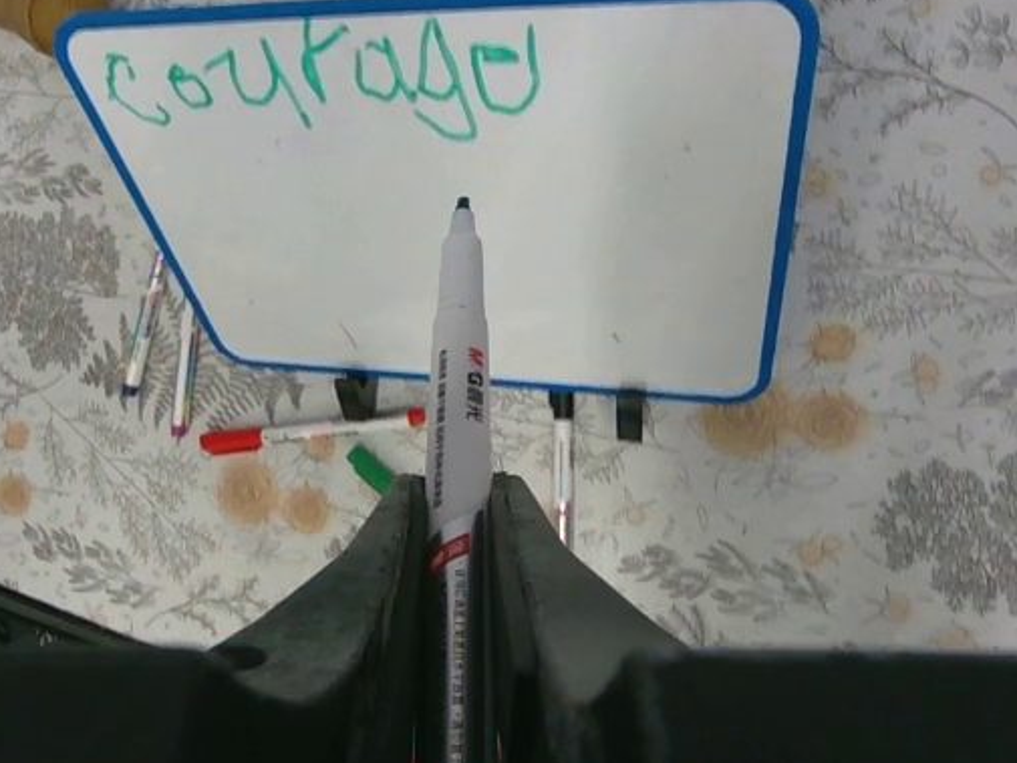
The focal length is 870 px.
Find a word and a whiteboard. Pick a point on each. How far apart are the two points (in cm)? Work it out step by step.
Word: pixel (381, 79), depth ≈ 33.7 cm
Whiteboard: pixel (595, 105), depth ≈ 32.5 cm
Gap in the image plane ≈ 8.2 cm
Depth gap = 33.7 − 32.5 = 1.2 cm
Total distance = √(gap in the image plane² + depth gap²) = √(8.2² + 1.2²) = 8.3 cm
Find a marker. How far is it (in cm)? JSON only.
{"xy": [232, 441], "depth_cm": 52.0}
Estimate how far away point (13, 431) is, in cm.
57.5
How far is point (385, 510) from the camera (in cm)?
12.2
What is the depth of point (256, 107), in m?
0.359
